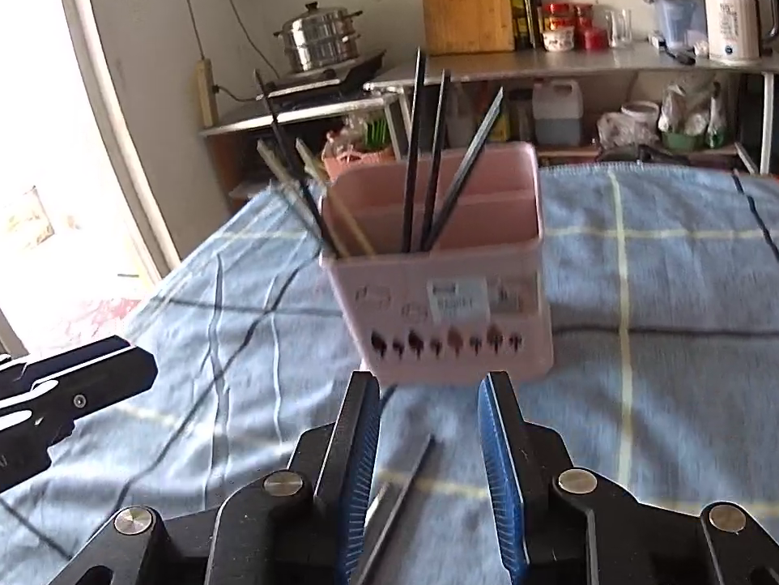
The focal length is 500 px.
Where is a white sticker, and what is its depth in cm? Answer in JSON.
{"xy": [453, 298], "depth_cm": 32.3}
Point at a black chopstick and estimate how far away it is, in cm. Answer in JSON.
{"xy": [300, 185], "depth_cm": 32.6}
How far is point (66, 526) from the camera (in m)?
0.272
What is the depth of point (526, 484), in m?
0.079
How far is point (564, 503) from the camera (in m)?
0.074
